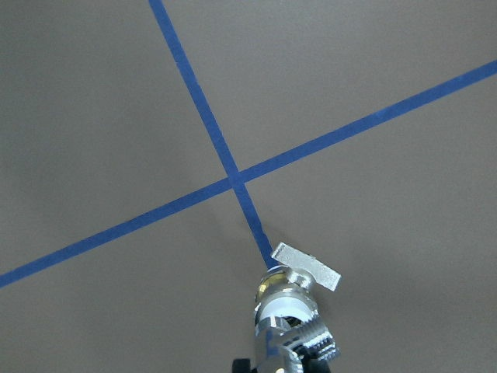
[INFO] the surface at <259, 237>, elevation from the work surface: 0.00 m
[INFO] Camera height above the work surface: 0.29 m
